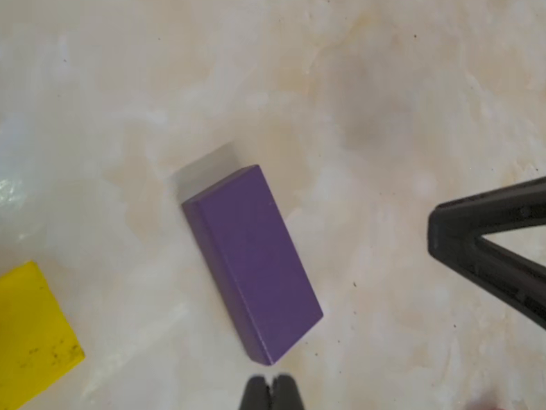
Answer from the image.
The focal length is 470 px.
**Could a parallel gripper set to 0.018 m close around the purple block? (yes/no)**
no

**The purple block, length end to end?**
roughly 0.061 m

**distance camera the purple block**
roughly 0.163 m

